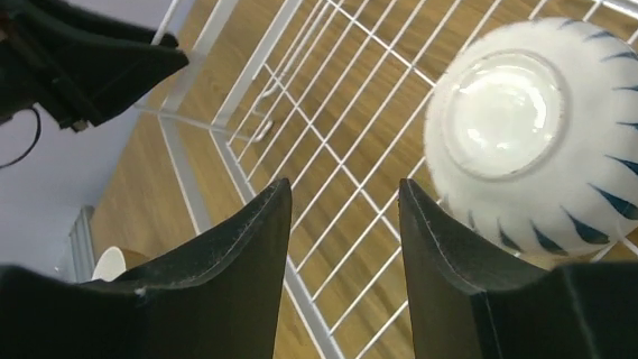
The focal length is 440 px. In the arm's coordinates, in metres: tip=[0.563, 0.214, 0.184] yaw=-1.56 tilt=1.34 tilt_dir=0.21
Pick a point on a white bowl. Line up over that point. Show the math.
White bowl: at (552, 131)
Where the gripper would land: (525, 240)
Error right in the image ≈ 0.054 m
Error up in the image ≈ 0.024 m
Image right, in the arm's axes = (cos(yaw), sin(yaw)) = (cos(-1.56), sin(-1.56)) = (0.011, -1.000)
Image up, in the arm's axes = (-sin(yaw), cos(yaw)) = (1.000, 0.011)
Move = error right × image right + error up × image up = 0.054 × (0.011, -1.000) + 0.024 × (1.000, 0.011) = (0.025, -0.054) m
Goal = tip + move = (0.563, 0.214) + (0.025, -0.054) = (0.588, 0.160) m
Distance to move = √(0.025² + (-0.054)²) = 0.060 m
Lined up before the move (within 0.02 m)? 0.060 ≥ 0.02, so no
